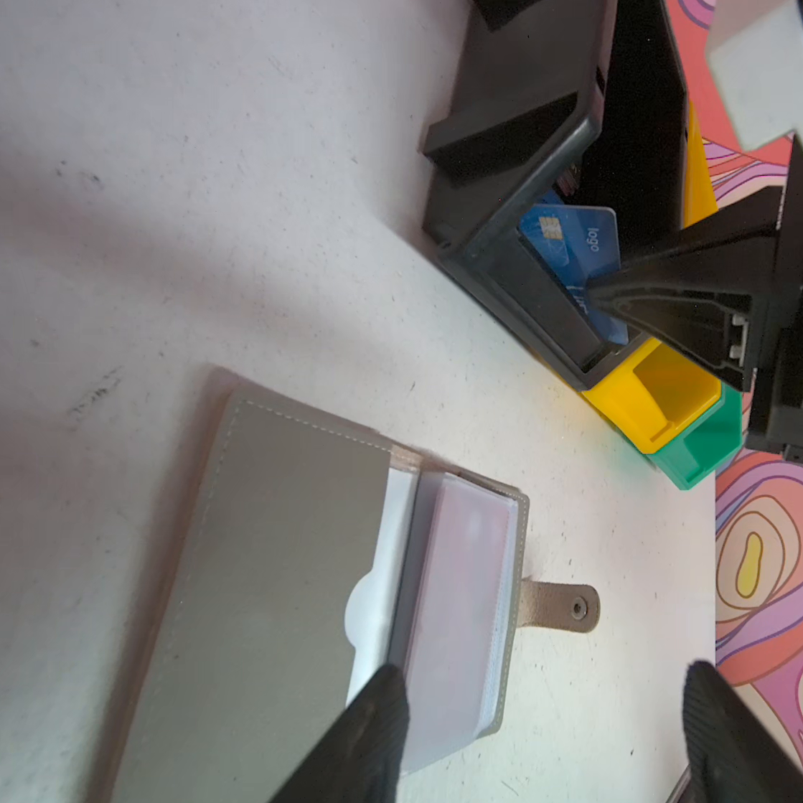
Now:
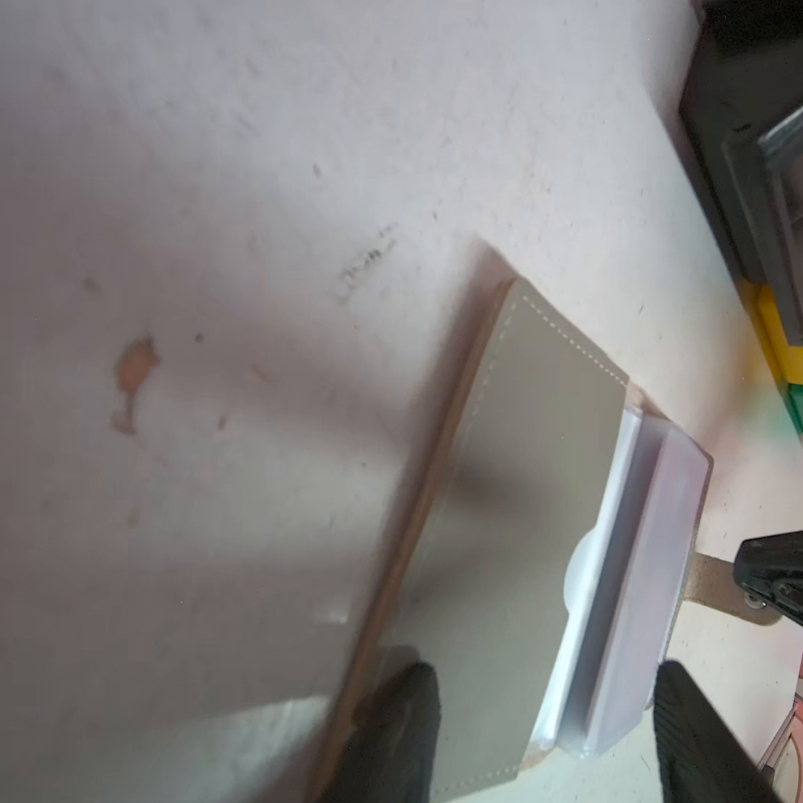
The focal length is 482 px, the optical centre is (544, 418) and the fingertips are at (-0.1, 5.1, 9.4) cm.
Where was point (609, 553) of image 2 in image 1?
[400, 591]
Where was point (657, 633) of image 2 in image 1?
[476, 656]
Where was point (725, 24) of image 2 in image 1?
[453, 163]
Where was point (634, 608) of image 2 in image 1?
[433, 634]
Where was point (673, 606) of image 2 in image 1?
[499, 630]
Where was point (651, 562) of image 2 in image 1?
[448, 591]
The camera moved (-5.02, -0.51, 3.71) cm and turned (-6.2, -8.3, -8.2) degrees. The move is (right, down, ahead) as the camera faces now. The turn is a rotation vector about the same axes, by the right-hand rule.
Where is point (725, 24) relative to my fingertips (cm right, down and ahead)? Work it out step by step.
Match in image 1: (453, 163)
Lens distortion: small
With the camera's turn undone = (453, 163) rotated by (6.2, 8.3, 8.2) degrees = (563, 89)
Disparity in x = 563 - 725 = -162 px
Pixels from centre = 563 - 544 = 19 px
Depth = (focal length · move right - pixels from centre · move ahead) / disparity = (482 · (-5.02) - 19 · 3.71) / (-162) = (-2419.64 - 70.49) / (-162) = -2490.13 / (-162) = 15.4 cm
Right of the camera ≈ 5.8 cm
Down from the camera ≈ -11.8 cm
From the fingertips = (right, down, depth) - fingertips = (5.8, -11.8, 15.4) - (-0.1, 5.1, 9.4) = (5.9, -16.9, 6.0) cm
Would closing now pinch that exact spot? no
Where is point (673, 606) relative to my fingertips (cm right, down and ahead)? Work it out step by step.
Match in image 1: (499, 630)
Lens distortion: small
With the camera's turn undone = (499, 630) rotated by (6.2, 8.3, 8.2) degrees = (544, 566)
Disparity in x = 544 - 673 = -129 px
Pixels from centre = 544 - 544 = 0 px
Depth = (focal length · move right - pixels from centre · move ahead) / disparity = (482 · (-5.02) - 0 · 3.71) / (-129) = (-2419.64 - 0) / (-129) = -2419.64 / (-129) = 18.8 cm
Right of the camera ≈ 5.0 cm
Down from the camera ≈ 6.8 cm
From the fingertips = (right, down, depth) - fingertips = (5.0, 6.8, 18.8) - (-0.1, 5.1, 9.4) = (5.1, 1.7, 9.4) cm
Would closing now pinch that exact spot? no
